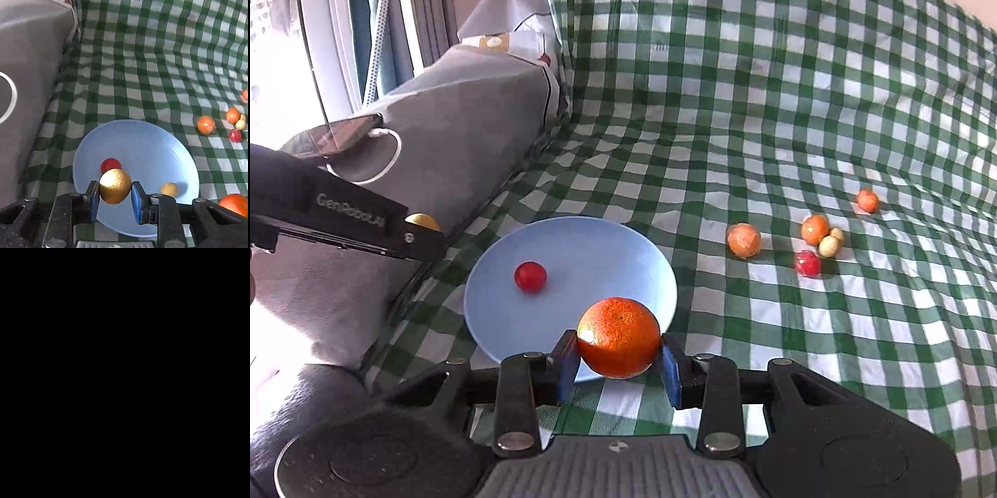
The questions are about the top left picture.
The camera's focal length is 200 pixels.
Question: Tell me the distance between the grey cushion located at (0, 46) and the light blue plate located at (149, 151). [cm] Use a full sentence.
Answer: The segment joining the grey cushion located at (0, 46) and the light blue plate located at (149, 151) has a length of 28.5 centimeters.

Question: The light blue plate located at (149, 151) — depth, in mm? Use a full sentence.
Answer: The z-distance from the camera to the light blue plate located at (149, 151) is 343 millimeters.

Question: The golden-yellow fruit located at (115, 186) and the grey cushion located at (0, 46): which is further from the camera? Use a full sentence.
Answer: For the golden-yellow fruit located at (115, 186) versus the grey cushion located at (0, 46), the deeper object is the grey cushion.

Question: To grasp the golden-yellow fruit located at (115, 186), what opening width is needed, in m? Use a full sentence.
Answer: To grasp the golden-yellow fruit located at (115, 186), the gripper must open about 0.021 meters.

